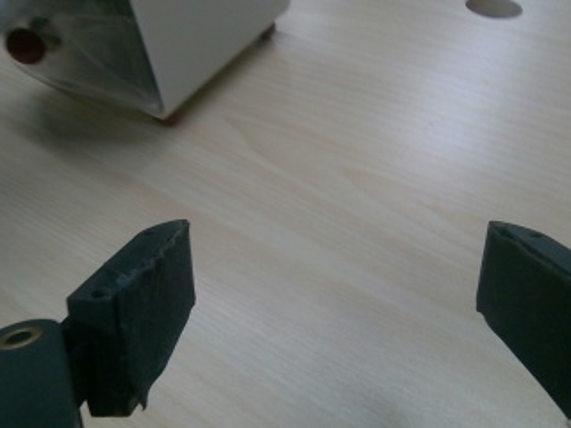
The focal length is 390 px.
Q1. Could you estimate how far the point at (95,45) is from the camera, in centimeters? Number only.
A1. 19.7

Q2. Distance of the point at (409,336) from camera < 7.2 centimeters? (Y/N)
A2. N

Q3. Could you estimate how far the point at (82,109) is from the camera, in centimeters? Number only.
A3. 25.7

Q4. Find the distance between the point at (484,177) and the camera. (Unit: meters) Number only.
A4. 0.210

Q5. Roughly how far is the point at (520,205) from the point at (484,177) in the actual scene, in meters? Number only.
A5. 0.024

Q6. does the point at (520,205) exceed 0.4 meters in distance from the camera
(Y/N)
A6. N

